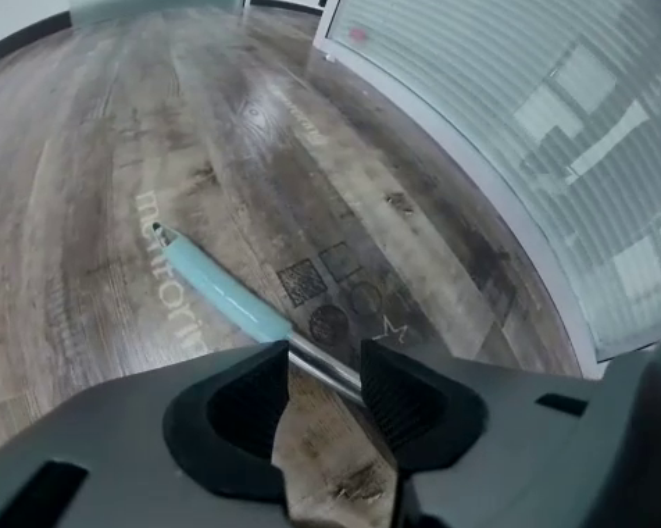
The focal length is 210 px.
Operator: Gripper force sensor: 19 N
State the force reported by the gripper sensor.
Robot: 19 N
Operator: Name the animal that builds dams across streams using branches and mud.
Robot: The beaver
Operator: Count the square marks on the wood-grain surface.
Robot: There are two square marks.
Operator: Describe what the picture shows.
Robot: A gripper's dark jaws are around the metal shaft of a tool with a light blue grip, above a wood-grain surface marked with faint lettering and simple shapes, beside a white-framed ribbed panel.
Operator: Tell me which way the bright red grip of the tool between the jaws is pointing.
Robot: The grip is light blue, not red.
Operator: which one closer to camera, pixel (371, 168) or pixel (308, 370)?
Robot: pixel (308, 370)
